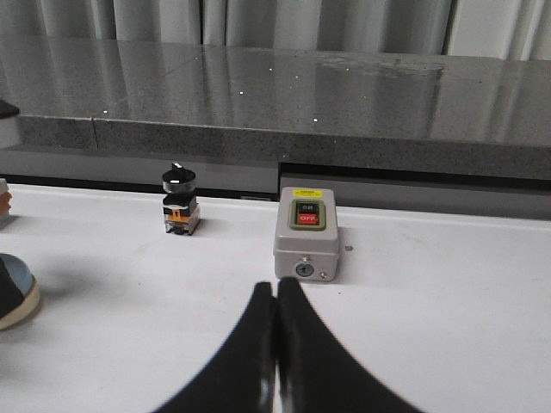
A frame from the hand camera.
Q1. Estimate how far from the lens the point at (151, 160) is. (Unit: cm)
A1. Roughly 52.9 centimetres.

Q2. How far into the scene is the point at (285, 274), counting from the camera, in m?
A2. Roughly 0.378 metres.

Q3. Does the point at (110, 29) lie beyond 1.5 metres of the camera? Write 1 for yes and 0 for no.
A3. 0

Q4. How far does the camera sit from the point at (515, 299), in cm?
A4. Depth: 36.1 centimetres.

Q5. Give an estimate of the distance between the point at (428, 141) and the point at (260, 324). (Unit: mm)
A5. ~404 millimetres

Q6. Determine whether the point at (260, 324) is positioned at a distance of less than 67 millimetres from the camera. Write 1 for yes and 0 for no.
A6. 0

